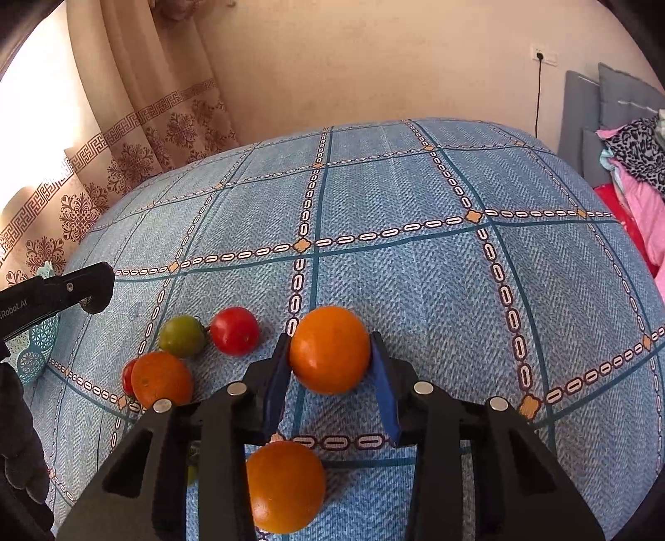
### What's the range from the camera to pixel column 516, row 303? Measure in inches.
I'd say 4.6in.

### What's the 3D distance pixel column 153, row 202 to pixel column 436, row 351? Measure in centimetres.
Just about 40.2cm.

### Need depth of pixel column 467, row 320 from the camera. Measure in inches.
Its depth is about 4.8in.

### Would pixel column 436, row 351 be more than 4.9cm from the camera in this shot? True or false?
True.

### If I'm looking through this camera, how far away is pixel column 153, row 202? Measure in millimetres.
Roughly 311mm from the viewpoint.

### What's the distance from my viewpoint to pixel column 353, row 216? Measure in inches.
Somewhere near 7.7in.

